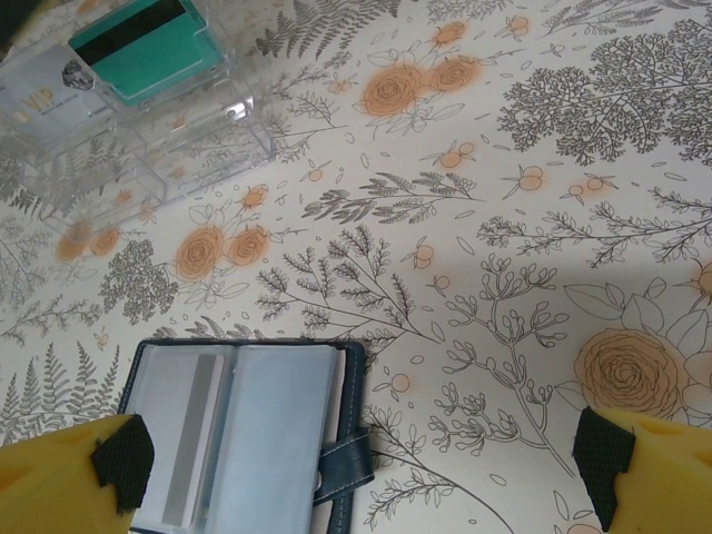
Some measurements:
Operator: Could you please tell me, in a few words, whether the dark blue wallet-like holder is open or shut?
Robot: It is open.
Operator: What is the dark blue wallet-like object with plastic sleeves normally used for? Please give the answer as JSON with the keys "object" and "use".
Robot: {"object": "dark blue card wallet", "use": "storing and carrying cards"}
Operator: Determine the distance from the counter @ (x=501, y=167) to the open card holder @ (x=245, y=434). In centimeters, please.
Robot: Roughly 19.5 centimetres.
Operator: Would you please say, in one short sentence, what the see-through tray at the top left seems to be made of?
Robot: It seems to be made of clear plastic.
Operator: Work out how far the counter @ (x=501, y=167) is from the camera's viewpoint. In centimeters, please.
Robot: Roughly 23.8 centimetres.
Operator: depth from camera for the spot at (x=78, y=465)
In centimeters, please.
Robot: Roughly 7.0 centimetres.
